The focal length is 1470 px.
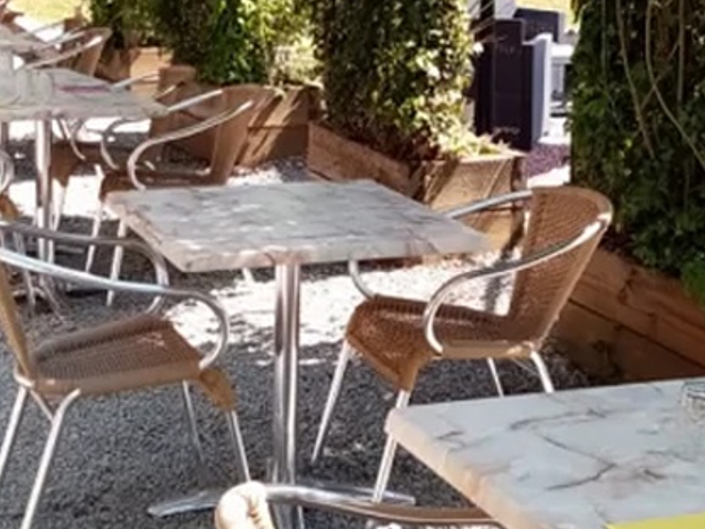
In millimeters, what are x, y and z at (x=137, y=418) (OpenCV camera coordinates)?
(-614, 440, 4263)

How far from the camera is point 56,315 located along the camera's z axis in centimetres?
528

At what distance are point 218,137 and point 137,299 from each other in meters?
0.79

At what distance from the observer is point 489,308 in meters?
5.33

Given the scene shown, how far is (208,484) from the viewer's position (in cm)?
380

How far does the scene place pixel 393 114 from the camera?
6.10 meters

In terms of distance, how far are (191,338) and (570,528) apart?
327 centimetres

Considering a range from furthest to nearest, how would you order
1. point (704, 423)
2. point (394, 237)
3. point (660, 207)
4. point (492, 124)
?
point (492, 124), point (660, 207), point (394, 237), point (704, 423)

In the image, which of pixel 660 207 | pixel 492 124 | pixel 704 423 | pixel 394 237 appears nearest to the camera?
pixel 704 423

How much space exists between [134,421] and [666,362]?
1.54 m

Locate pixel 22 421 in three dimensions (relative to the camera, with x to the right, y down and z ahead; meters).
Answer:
(-0.93, 0.44, 4.20)

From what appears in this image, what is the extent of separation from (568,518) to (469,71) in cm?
449

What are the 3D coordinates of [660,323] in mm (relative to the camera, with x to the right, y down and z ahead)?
(894, 172, 4270)

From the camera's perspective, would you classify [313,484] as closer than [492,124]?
Yes

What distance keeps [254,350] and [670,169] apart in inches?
60.4

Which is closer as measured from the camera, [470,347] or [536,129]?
[470,347]

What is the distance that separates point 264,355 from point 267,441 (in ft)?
2.51

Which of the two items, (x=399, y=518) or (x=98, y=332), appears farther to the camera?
(x=98, y=332)

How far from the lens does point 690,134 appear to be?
158 inches

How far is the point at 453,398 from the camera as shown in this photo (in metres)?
4.45

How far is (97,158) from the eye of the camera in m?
5.90

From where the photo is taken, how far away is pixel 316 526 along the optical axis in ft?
11.8

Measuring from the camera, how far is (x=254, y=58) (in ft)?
25.8
